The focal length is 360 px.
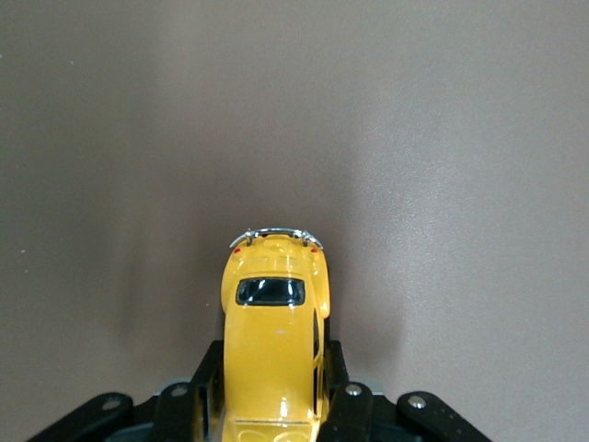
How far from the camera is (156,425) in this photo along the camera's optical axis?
92 millimetres

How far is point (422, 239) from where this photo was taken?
15.7cm

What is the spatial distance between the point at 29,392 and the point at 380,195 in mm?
193

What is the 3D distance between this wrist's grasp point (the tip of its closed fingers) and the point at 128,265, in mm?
82

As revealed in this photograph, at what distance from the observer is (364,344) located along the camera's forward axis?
160 mm

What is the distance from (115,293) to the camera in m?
0.169

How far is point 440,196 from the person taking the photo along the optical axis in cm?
15.6

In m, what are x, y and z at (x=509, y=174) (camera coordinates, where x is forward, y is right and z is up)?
(0.154, 0.092, 0.022)

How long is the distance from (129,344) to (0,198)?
95 millimetres

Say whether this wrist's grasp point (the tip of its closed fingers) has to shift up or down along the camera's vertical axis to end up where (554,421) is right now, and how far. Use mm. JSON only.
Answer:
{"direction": "down", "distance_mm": 23}

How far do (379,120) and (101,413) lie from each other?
0.148m

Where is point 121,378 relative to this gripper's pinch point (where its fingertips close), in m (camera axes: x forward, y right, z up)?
(0.005, -0.074, -0.011)

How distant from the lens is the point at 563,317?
0.153 meters

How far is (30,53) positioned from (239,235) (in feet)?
0.436

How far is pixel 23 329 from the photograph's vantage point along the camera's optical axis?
0.173 meters

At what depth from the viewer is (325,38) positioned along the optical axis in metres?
0.158

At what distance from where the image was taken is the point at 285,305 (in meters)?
0.132

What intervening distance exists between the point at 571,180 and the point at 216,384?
0.170 meters

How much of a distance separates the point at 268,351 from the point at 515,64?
157 mm

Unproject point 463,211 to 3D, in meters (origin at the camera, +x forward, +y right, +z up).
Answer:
(0.156, 0.073, 0.006)

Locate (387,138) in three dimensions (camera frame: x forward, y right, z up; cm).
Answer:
(15.7, 4.0, 3.8)

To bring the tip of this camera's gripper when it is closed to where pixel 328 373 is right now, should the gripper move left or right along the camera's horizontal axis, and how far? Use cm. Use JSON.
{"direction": "right", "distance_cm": 2.2}
